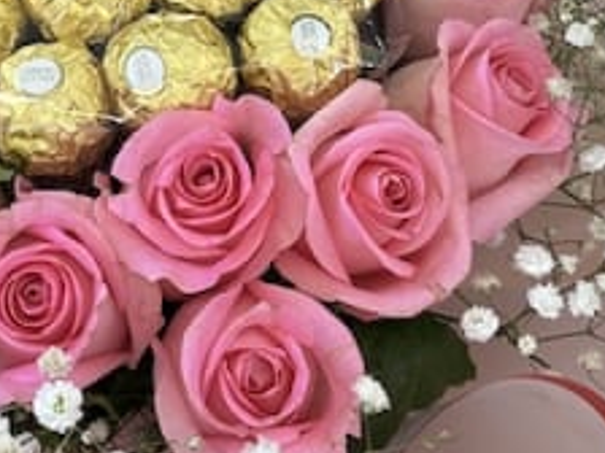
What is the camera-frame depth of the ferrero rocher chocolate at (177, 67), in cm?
64.1
